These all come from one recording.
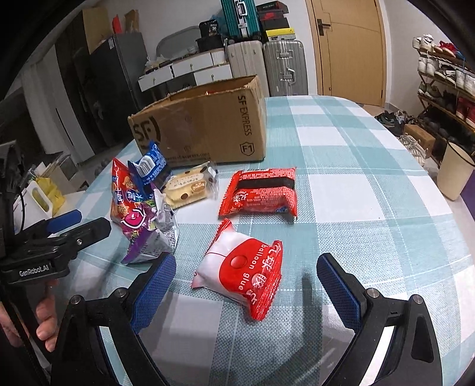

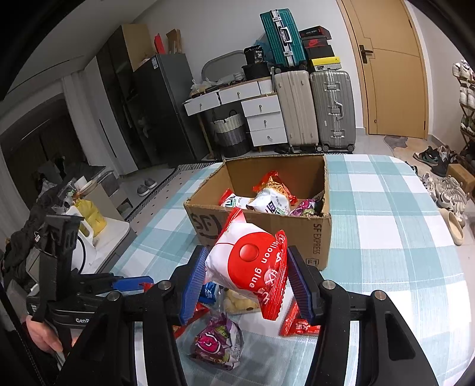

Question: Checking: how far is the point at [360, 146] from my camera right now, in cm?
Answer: Around 145.4 cm

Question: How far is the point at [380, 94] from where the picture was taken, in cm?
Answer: Around 129.1 cm

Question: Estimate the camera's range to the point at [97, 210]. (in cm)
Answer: Around 70.6 cm

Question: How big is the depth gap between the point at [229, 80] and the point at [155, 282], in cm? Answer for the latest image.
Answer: Around 132.5 cm

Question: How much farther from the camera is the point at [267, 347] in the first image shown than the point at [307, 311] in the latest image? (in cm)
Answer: 3.1 cm

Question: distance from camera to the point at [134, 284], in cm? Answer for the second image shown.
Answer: Around 20.2 cm

